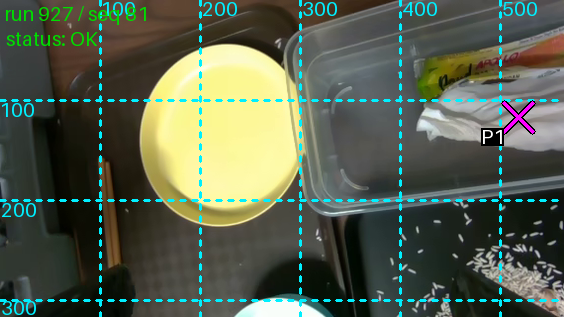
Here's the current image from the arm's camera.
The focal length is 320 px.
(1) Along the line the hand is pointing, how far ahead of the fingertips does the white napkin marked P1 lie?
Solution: 182mm.
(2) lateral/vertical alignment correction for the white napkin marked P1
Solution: 184mm to the right, then 9mm up.
